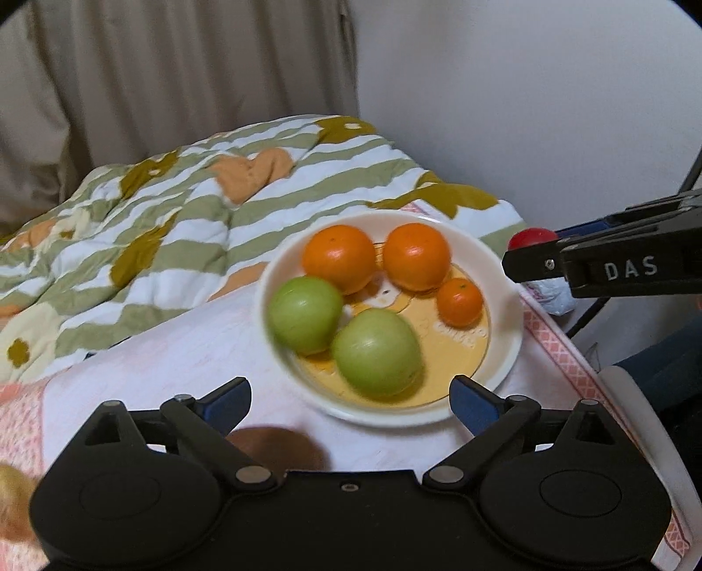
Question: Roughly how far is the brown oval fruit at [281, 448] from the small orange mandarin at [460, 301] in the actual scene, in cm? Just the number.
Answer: 15.6

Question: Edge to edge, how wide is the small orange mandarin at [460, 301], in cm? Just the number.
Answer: 4.0

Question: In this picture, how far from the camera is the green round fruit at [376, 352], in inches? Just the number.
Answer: 7.3

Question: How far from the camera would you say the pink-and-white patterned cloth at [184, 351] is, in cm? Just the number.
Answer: 24.6

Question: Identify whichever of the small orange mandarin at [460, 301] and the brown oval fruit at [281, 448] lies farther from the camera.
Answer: small orange mandarin

